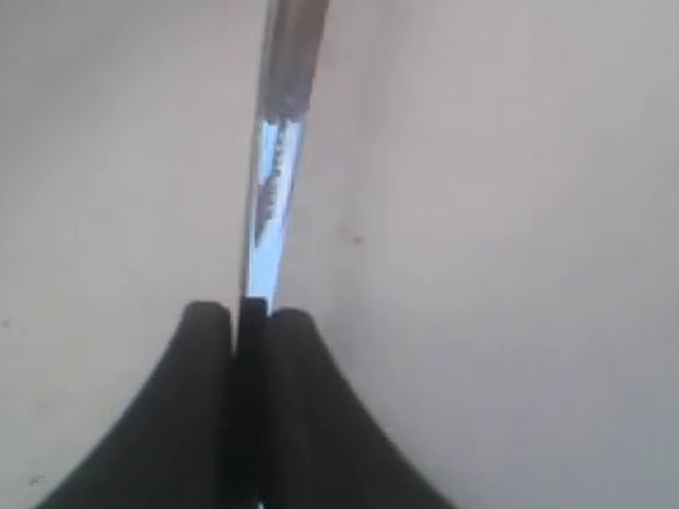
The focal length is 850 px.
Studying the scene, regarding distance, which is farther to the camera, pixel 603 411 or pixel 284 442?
pixel 603 411

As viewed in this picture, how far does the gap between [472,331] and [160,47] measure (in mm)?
73

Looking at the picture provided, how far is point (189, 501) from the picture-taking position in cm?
8.4

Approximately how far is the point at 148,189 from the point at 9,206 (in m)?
0.024

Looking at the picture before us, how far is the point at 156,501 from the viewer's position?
3.21 inches

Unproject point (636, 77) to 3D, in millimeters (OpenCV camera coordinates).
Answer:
(52, -31, 155)

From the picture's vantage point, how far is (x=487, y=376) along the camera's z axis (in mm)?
152

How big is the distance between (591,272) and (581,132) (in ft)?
0.080

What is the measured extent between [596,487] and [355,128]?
7.3 cm

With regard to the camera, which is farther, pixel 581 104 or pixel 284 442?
pixel 581 104

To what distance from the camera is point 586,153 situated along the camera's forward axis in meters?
0.154

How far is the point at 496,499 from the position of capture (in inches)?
6.00

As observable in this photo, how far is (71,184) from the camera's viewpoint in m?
0.144

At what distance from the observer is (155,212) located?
0.146m

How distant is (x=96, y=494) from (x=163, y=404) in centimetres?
2.0

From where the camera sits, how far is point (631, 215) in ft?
0.508

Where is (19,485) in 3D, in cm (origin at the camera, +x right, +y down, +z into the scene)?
(-5.4, 3.9, 14.4)

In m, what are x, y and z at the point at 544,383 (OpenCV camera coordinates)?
(0.035, 0.022, 0.153)

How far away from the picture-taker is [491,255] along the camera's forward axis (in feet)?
0.499

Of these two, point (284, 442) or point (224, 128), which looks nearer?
point (284, 442)

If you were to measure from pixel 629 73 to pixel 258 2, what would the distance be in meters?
0.066
